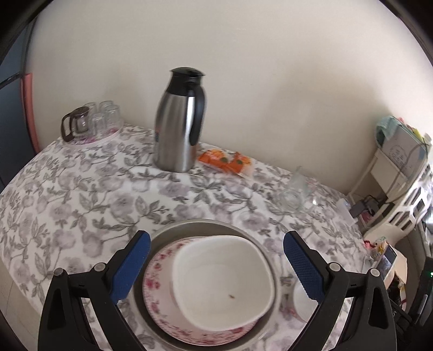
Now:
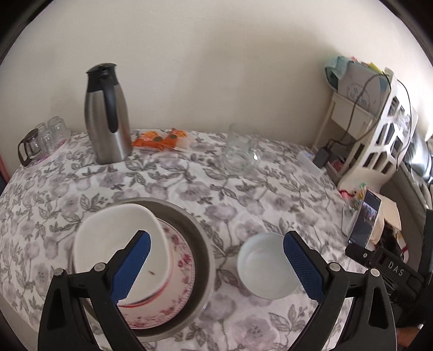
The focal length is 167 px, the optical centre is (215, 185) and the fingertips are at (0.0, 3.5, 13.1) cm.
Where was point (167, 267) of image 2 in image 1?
[270, 297]
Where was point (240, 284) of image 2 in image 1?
[284, 310]
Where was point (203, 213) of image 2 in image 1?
[263, 244]
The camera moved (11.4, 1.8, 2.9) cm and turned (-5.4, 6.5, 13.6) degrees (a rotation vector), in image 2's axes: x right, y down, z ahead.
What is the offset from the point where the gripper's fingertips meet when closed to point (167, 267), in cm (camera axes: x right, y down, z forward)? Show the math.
Same point in image 1: (270, 297)
Lens distortion: too large to triangulate
Depth by eye ≈ 13.6 cm
Right of the camera ≈ -4.4 cm
Down from the camera ≈ 7.6 cm
Offset = (right, down, depth) - fingertips = (-4.4, 7.6, 13.6) - (0.0, 3.5, 13.1) = (-4.4, 4.1, 0.5) cm
Between the fingers? no
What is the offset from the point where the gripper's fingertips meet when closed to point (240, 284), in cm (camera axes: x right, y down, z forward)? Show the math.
Same point in image 1: (284, 310)
Lens distortion: too large to triangulate
Depth by eye ≈ 24.4 cm
Right of the camera ≈ 4.1 cm
Down from the camera ≈ 16.6 cm
Offset = (right, down, depth) - fingertips = (4.1, 16.6, 24.4) - (0.0, 3.5, 13.1) = (4.1, 13.1, 11.3) cm
Between the fingers? no
